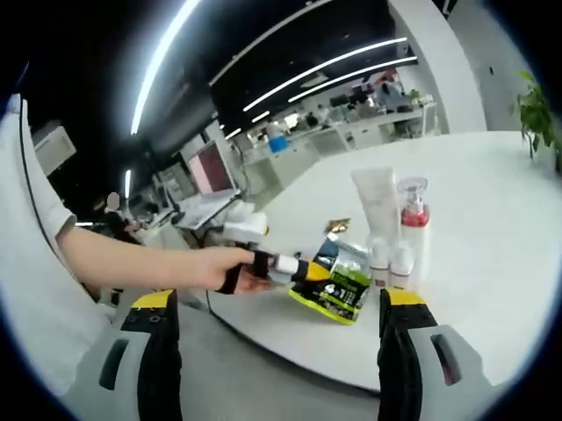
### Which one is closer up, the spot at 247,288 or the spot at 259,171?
the spot at 247,288

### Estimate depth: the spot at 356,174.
approximately 22.6 centimetres

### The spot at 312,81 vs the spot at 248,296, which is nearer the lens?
the spot at 248,296

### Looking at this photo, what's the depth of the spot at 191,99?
approximately 55.4 centimetres

